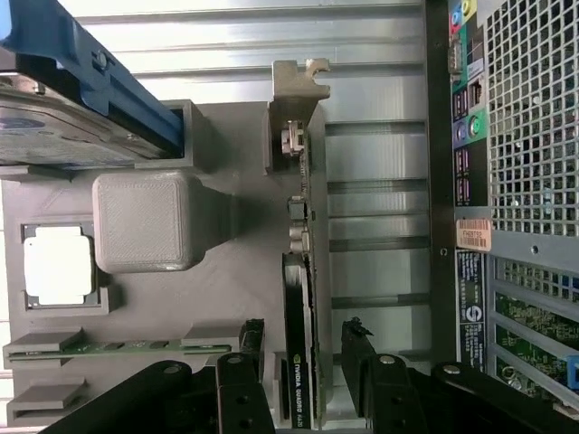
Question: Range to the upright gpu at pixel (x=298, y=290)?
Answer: 16.4 centimeters.

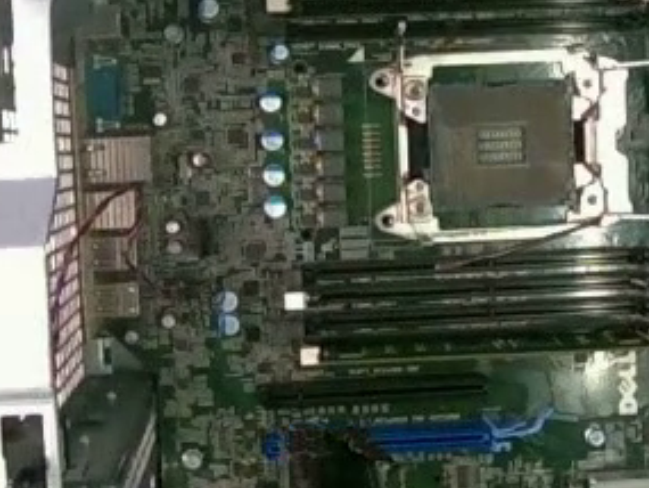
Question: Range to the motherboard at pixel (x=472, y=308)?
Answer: 36.7 centimeters.

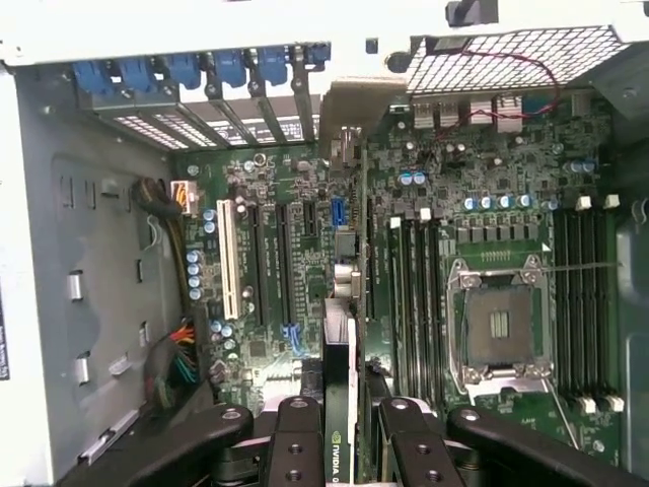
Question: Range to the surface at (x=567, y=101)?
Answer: 27.8 centimeters.

